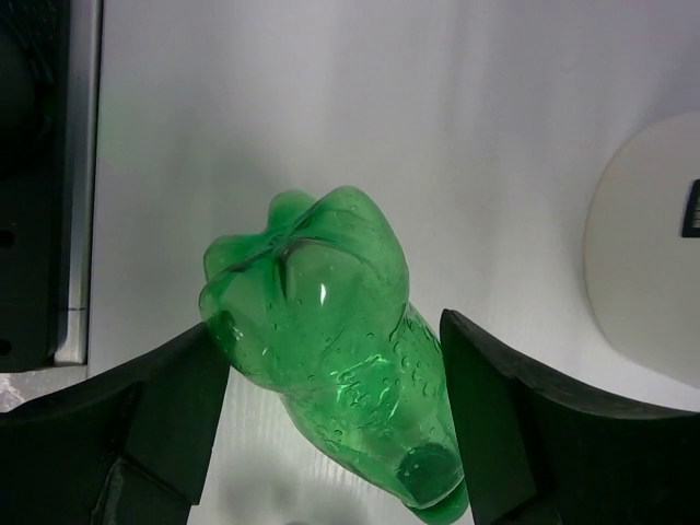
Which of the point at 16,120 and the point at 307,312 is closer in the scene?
the point at 307,312

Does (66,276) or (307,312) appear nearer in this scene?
(307,312)

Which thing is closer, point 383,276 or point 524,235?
point 383,276

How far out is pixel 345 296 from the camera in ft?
0.373

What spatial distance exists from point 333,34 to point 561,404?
18.8 cm

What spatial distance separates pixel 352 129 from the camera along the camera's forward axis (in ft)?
0.670

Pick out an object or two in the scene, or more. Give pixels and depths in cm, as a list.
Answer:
- green bottle (328, 372): 11.8 cm

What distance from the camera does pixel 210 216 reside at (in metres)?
0.187

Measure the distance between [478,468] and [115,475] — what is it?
81mm

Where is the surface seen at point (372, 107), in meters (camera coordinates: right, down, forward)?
(0.010, -0.076, 0.206)

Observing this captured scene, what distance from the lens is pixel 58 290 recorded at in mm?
164

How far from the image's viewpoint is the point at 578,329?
254mm

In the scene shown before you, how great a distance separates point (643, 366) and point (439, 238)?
15.9 centimetres

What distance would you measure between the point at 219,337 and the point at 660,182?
0.715 ft

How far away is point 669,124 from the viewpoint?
0.235 meters

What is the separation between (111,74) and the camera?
172 millimetres

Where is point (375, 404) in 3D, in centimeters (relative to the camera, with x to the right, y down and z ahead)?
(0.7, 4.1, 12.9)

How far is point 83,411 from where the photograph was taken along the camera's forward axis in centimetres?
6.9
